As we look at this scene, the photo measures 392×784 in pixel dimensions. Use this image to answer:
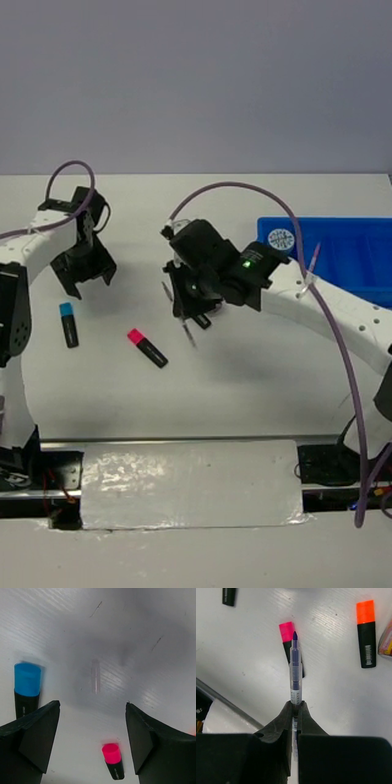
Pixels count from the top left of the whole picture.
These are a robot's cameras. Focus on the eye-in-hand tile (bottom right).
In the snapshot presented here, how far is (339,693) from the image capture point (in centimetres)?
30.1

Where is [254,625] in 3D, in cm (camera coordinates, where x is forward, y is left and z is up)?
(31.7, 7.8, 12.0)

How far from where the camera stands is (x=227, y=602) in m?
0.310

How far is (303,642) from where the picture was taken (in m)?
0.296

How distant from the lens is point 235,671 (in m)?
0.360

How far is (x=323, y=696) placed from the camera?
1.027ft

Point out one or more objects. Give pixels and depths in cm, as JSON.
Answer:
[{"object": "pink-capped highlighter", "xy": [286, 632], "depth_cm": 28.6}, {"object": "thin grey pen", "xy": [295, 666], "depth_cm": 12.2}]

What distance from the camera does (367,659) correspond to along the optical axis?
0.259 m

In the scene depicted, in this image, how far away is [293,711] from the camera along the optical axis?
0.116 metres

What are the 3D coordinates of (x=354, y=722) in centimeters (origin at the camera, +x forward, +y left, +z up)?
(30.7, -11.8, -7.2)

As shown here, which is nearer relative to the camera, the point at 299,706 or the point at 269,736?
the point at 269,736

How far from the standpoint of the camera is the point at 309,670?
12.10 inches

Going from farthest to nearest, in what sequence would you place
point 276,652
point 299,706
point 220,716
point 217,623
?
1. point 220,716
2. point 217,623
3. point 276,652
4. point 299,706

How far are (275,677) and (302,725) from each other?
252 mm

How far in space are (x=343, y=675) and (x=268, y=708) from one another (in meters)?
0.179

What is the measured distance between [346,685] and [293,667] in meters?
0.197

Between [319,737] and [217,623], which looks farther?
[217,623]

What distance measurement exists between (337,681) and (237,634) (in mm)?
224
